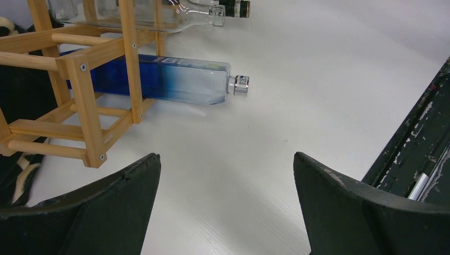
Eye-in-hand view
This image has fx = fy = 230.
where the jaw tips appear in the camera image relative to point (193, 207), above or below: Above
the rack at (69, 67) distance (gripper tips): 7 inches
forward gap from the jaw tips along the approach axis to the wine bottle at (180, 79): 8 inches
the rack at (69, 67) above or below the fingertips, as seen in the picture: Above
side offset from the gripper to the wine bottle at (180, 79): Left: 3 inches
